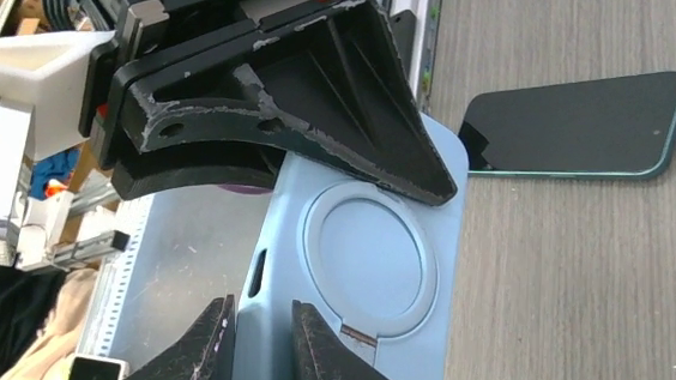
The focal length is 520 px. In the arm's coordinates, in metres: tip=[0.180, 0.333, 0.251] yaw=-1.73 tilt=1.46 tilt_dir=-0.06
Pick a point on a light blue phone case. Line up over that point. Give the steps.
Light blue phone case: pixel (367, 261)
Where the gripper would land: (263, 309)
Gap right in the image: about 0.014 m
Gap up in the image: about 0.025 m
Image right, in the arm's axes = (cos(yaw), sin(yaw)) = (cos(-1.73), sin(-1.73)) = (-0.159, -0.987)
Image up, in the arm's axes = (-sin(yaw), cos(yaw)) = (0.987, -0.159)
Move = gap right * image right + gap up * image up = 0.014 * (-0.159, -0.987) + 0.025 * (0.987, -0.159) = (0.022, -0.018) m
Target = tip + move = (0.180, 0.333) + (0.022, -0.018) = (0.202, 0.315) m
Distance to move = sqrt(0.022^2 + (-0.018)^2) = 0.028 m
Lined up before moving (within 0.02 m)? 0.028 >= 0.02, so no
